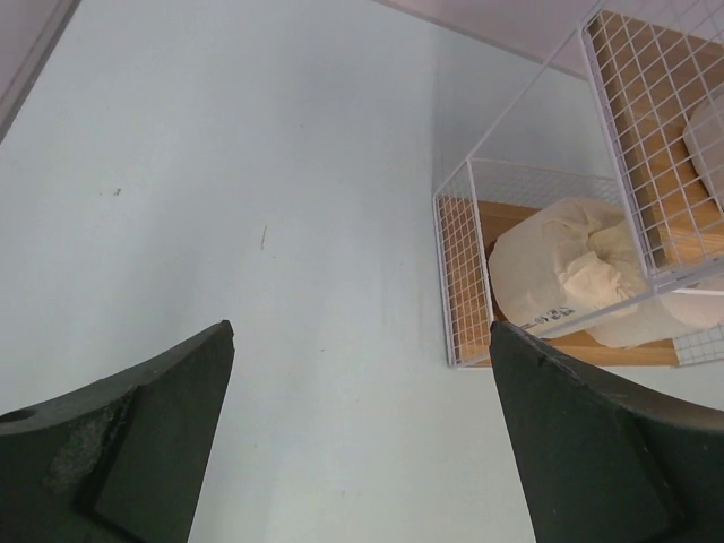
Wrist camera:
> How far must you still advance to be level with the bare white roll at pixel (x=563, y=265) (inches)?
5.9 inches
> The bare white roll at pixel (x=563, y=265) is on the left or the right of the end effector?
right
